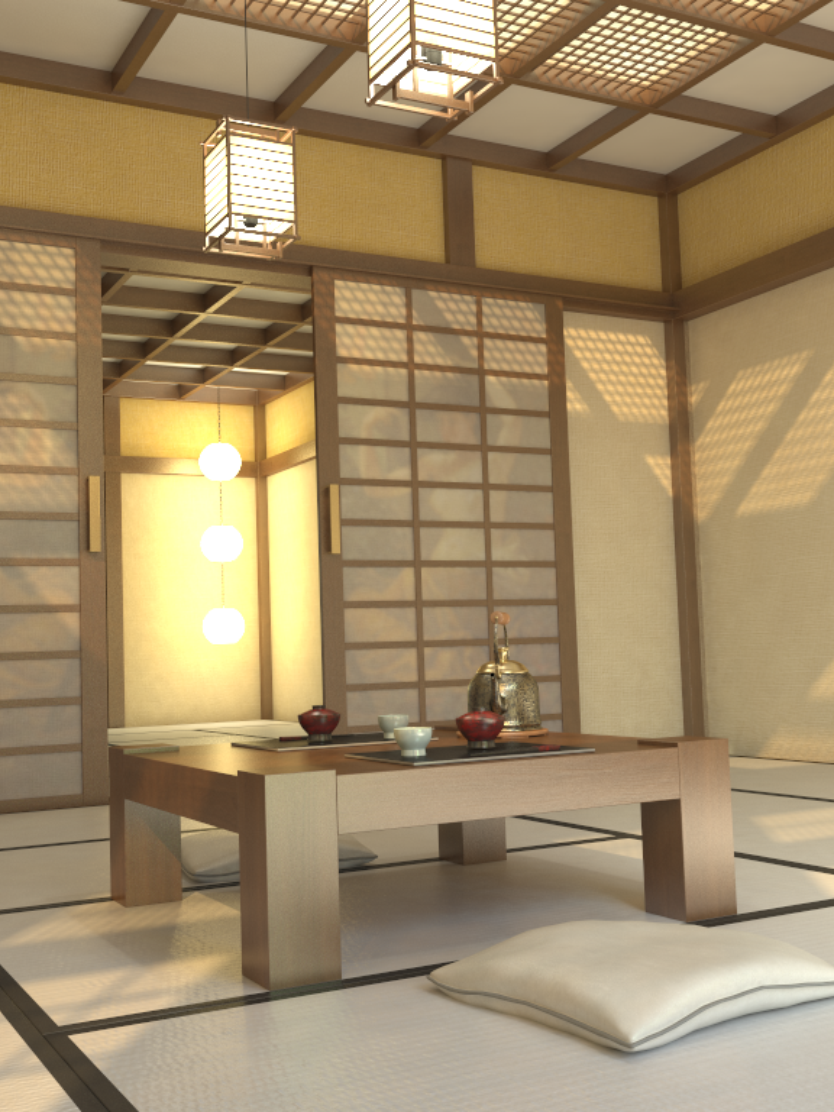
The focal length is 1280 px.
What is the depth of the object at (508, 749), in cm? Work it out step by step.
Opposite edges: (469, 749), (558, 746)
True size ≈ 17.2 cm
Apparent size = √((558 - 469)² + (749 - 746)²) = 89 px
Distance = focal length × true size / apparent size = 1280 × 17.2 / 89 = 247.4 cm
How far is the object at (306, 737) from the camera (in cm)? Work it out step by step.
Opposite edges: (278, 739), (354, 737)
True size ≈ 18.4 cm
Apparent size = √((354 - 278)² + (739 - 737)²) = 76 px
Distance = focal length × true size / apparent size = 1280 × 18.4 / 76 = 309.9 cm
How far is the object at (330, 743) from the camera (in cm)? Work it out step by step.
Opposite edges: (232, 746), (395, 739)
True size ≈ 38.3 cm
Apparent size = √((395 - 232)² + (746 - 739)²) = 163 px
Distance = focal length × true size / apparent size = 1280 × 38.3 / 163 = 300.8 cm
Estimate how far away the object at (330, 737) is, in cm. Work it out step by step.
Opposite edges: (278, 739), (354, 737)
True size ≈ 18.6 cm
Apparent size = √((354 - 278)² + (739 - 737)²) = 76 px
Distance = focal length × true size / apparent size = 1280 × 18.6 / 76 = 313.3 cm
